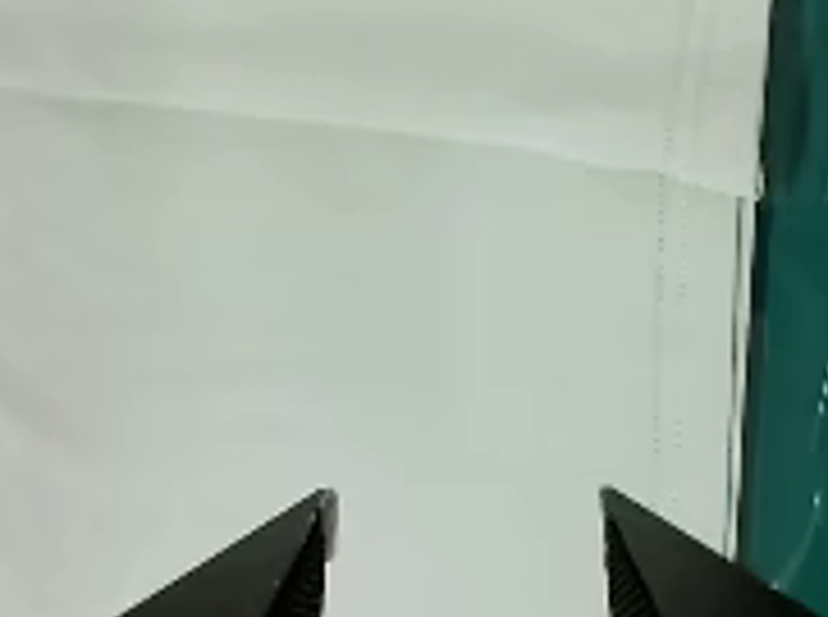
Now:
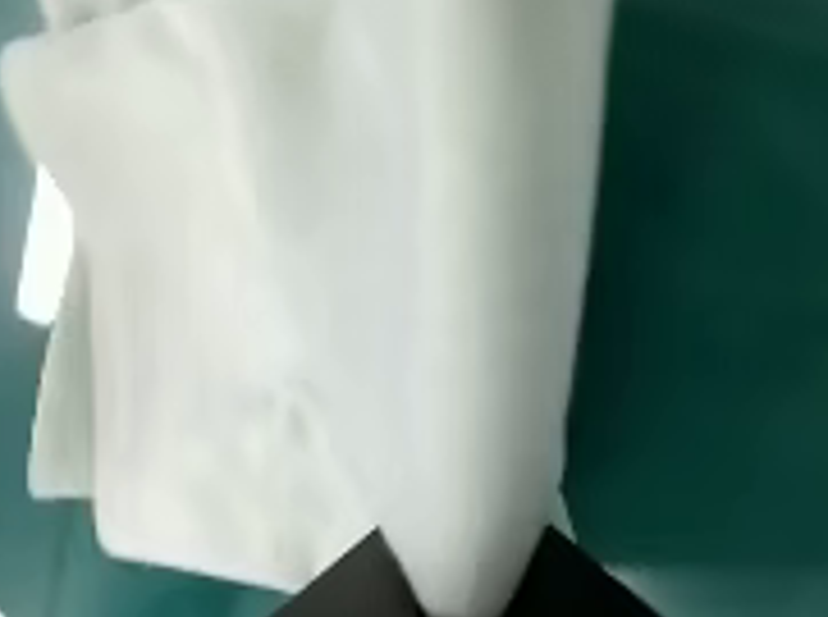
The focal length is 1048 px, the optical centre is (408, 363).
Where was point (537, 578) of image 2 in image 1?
on the gripper
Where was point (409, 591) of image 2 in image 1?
on the gripper
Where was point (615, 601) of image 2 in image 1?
on the gripper
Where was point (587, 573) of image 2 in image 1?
on the gripper
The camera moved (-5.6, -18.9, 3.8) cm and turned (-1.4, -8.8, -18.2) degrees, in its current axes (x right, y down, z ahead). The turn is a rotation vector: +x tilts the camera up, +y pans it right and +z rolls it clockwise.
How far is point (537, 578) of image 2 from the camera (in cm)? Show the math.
Same point in image 1: it moves with the camera, so can't triangulate
Estimated depth ≈ 13.5 cm
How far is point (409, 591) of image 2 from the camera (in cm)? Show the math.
Same point in image 1: it moves with the camera, so can't triangulate
Estimated depth ≈ 12.8 cm
